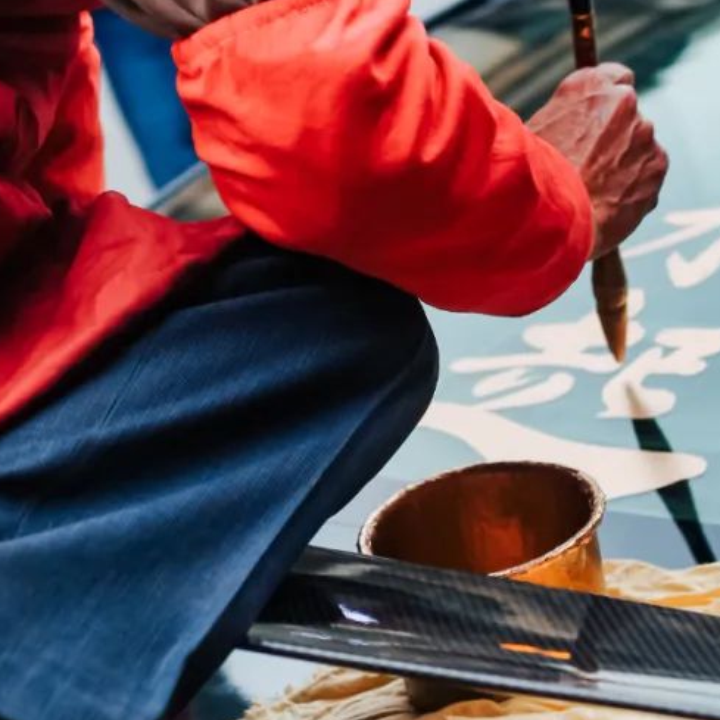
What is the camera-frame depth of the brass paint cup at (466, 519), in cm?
199.3
